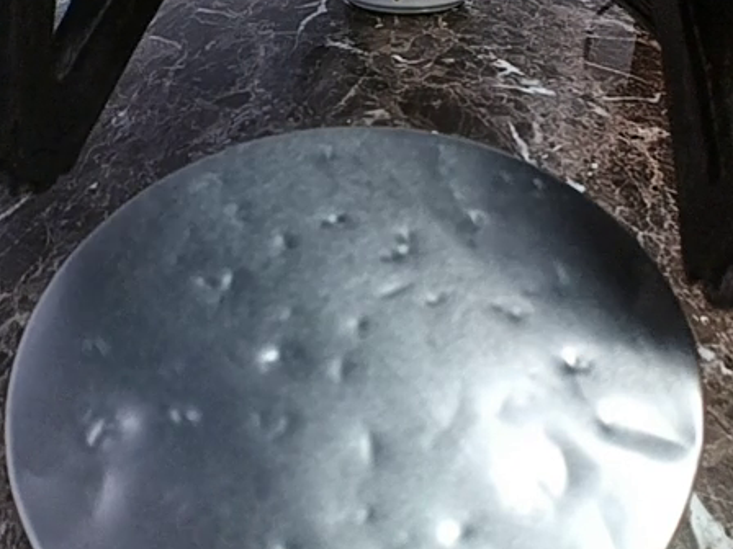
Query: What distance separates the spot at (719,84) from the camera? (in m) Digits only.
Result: 0.067
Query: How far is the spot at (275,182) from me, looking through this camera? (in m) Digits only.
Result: 0.080
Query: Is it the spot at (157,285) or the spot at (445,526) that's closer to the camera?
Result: spot at (445,526)
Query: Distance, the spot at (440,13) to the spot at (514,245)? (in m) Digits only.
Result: 0.300
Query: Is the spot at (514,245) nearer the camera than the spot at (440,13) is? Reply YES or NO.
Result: YES
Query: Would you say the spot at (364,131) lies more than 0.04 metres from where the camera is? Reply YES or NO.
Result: YES
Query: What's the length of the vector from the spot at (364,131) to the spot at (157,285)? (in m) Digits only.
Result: 0.041
